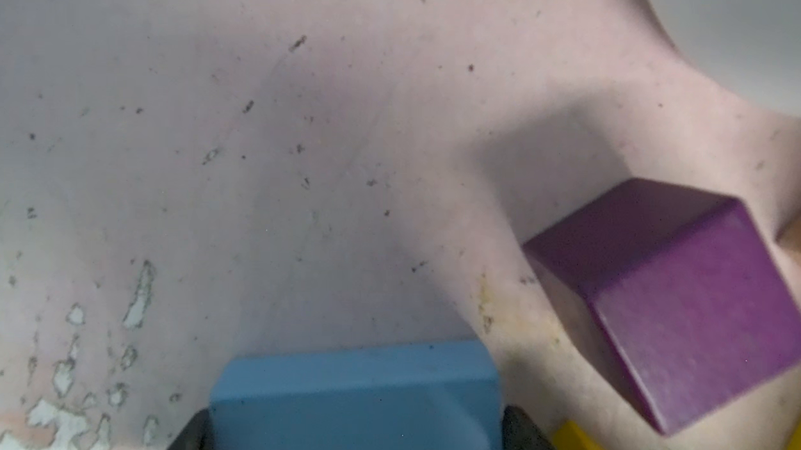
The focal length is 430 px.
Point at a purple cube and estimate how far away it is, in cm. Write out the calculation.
Position in the image: (675, 296)
Edge pixels: (604, 338), (763, 240)
Size in pixels = sqrt((763 - 604)^2 + (338 - 240)^2) = 187 px
Real size: about 3.0 cm
Depth = focal length * real size / size in pixels = 430 * 3.0 / 187 = 6.9 cm
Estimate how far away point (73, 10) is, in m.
0.095
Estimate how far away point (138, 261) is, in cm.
10.0
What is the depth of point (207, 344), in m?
0.102
